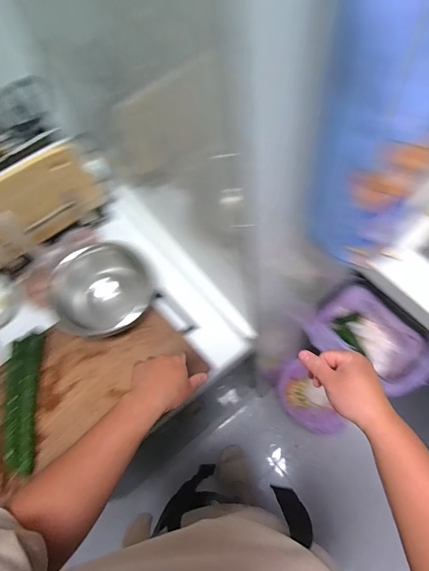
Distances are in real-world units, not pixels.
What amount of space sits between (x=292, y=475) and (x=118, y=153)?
122.8 cm

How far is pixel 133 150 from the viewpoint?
0.773m

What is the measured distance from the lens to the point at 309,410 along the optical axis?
1.110 metres

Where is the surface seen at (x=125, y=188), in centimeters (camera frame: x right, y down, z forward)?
(-20.0, -21.9, 82.0)

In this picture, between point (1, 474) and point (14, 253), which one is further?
point (14, 253)

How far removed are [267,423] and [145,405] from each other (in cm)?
101.6

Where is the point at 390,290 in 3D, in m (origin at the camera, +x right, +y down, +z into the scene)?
(0.385, 0.012, 0.716)

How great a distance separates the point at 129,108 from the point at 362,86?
1.938ft

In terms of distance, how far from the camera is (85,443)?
1.309ft

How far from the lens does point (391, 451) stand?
330mm

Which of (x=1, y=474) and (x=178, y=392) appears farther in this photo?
(x=1, y=474)

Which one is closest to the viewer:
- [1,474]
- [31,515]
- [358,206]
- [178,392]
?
[358,206]

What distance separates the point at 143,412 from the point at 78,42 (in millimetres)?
610

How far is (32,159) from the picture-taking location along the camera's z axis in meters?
0.603

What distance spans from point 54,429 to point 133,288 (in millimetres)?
292

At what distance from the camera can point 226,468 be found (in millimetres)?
1238

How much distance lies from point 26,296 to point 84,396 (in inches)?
10.19

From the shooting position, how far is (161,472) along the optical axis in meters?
1.215

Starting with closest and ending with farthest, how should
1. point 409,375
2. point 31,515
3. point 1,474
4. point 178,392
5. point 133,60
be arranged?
point 31,515
point 178,392
point 1,474
point 133,60
point 409,375

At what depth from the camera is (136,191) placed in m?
0.838

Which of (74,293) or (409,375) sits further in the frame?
(409,375)

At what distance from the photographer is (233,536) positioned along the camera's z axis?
0.306 metres

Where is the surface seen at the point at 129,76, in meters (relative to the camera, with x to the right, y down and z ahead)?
(-0.157, -0.389, 0.689)
